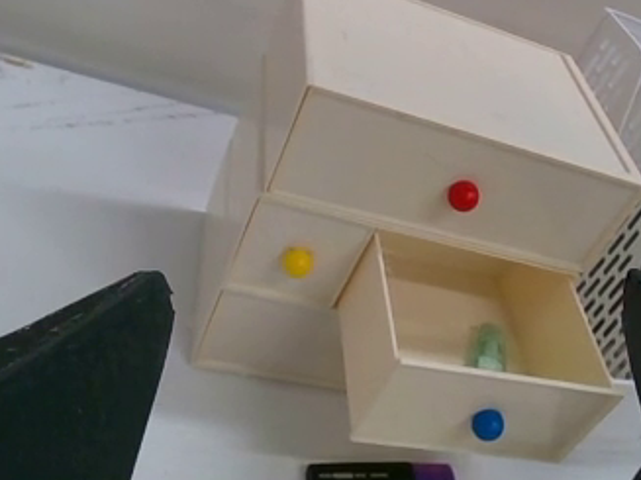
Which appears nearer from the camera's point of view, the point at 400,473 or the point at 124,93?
the point at 400,473

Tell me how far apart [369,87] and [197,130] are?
1.184ft

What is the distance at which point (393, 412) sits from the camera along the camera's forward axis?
1.434 feet

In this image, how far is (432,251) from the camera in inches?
20.36

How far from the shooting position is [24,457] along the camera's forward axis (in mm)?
104

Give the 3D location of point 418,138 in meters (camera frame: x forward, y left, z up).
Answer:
(0.429, -0.056, 0.058)

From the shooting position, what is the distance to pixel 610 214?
47.5cm

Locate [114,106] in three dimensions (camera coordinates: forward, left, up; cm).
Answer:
(73.9, 18.9, 12.5)

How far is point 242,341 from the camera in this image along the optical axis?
0.54 metres

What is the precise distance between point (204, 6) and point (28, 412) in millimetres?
690

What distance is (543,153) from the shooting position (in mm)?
442

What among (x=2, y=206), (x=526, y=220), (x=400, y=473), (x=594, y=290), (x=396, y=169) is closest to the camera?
(x=396, y=169)

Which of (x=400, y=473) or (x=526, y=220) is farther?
(x=400, y=473)

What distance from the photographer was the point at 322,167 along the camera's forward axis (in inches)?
17.34

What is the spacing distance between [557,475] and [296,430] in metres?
0.21

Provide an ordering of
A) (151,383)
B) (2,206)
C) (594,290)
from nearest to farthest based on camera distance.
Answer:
(151,383), (2,206), (594,290)

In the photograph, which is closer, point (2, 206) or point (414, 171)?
point (414, 171)

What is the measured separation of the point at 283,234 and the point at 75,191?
0.24m

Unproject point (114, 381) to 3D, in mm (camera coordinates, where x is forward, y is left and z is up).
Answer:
(132, 33, -23)

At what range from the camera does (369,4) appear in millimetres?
511

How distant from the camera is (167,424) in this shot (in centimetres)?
51.2

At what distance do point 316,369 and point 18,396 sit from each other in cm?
46.6

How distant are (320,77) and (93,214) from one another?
0.28 metres
